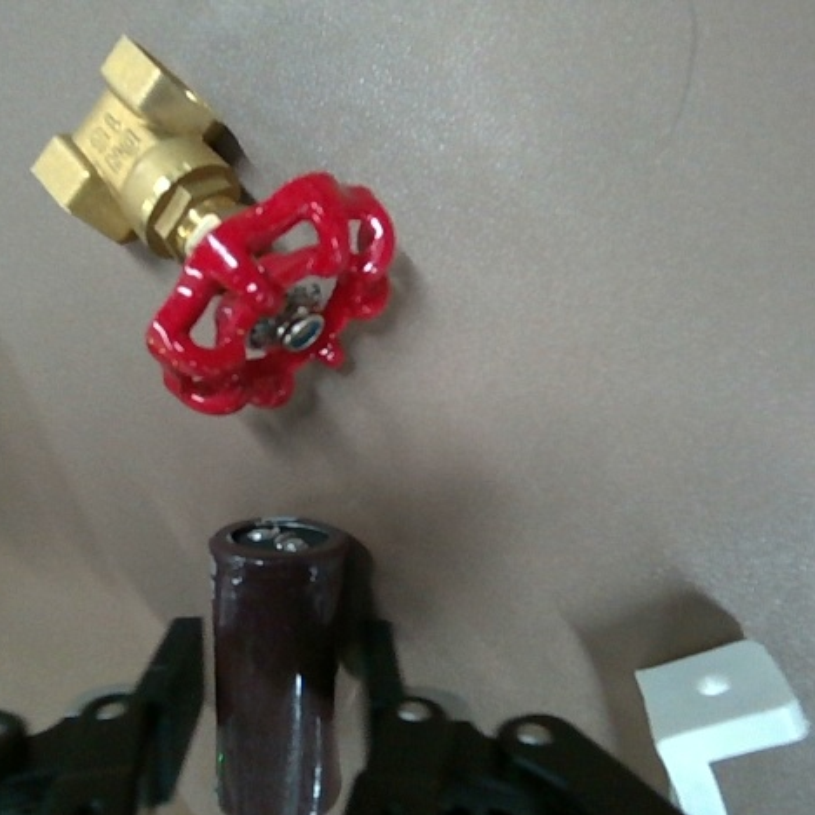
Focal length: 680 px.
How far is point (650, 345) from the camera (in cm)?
13.6
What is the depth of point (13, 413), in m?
0.173
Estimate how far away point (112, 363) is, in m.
0.164
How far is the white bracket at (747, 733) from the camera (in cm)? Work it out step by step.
True span: about 2.5 cm
Edge pixels: (661, 759), (805, 717)
Span in pixels = sqrt((805 - 661)^2 + (759 - 717)^2) = 150 px
Depth = focal length * true span / span in pixels = 680 * 2.5 / 150 = 11.3 cm
